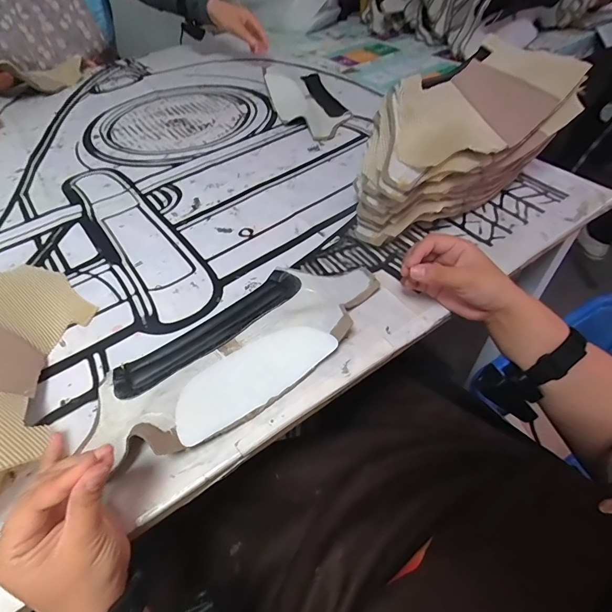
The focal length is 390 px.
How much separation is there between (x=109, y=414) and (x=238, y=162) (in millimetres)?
497

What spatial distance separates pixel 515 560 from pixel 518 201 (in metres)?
0.502

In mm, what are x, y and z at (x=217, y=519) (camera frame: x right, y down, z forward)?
(-114, 276, 501)

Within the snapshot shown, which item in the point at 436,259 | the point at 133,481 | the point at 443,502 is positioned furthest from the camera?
the point at 436,259

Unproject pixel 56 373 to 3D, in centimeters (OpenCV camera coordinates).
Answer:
(-26.2, 7.2, 40.8)

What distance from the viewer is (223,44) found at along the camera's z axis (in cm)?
115.3

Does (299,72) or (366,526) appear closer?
(366,526)

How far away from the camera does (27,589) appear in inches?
9.24

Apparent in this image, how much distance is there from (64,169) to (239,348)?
570mm

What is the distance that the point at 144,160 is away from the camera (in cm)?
72.2

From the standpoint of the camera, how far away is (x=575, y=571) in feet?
0.742

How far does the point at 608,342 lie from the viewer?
103.4 centimetres

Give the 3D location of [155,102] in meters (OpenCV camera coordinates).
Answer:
(-0.361, -0.488, 0.928)

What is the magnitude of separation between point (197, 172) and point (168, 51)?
81.7cm

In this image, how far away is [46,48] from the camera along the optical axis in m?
1.121

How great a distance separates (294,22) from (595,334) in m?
1.275

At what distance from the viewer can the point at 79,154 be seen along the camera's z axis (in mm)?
764

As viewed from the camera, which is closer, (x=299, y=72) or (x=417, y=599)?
(x=417, y=599)

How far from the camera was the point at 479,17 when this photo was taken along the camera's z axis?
0.962 m

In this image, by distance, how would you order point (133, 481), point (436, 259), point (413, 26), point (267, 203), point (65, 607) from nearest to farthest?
point (65, 607)
point (133, 481)
point (436, 259)
point (267, 203)
point (413, 26)

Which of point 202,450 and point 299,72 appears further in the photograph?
point 299,72

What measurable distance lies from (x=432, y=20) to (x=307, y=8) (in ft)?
1.244

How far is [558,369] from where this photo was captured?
40.2cm
